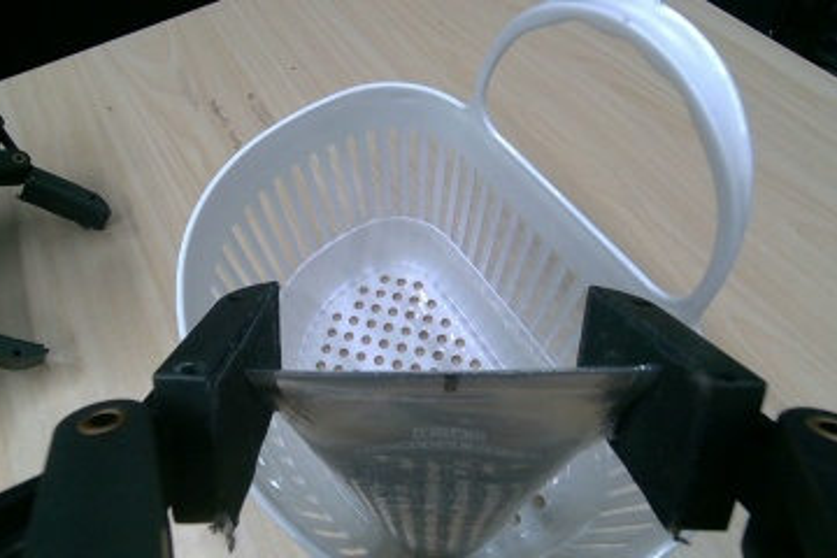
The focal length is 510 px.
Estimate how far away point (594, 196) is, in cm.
27.3
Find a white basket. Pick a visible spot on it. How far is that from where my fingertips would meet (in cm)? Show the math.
Where the fingertips would meet: pixel (420, 308), depth ≈ 11.2 cm
White basket: pixel (380, 205), depth ≈ 22.3 cm
Forward = object depth − fingertip depth = 22.3 − 11.2 = 11.1 cm
Right of the fingertips ≈ -0.9 cm
Down from the fingertips ≈ -3.9 cm
Distance = √(forward² + right² + down²) = √(11.1² + (-0.9)² + (-3.9)²) = 11.8 cm
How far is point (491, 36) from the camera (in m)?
0.346
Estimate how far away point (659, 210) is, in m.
0.265
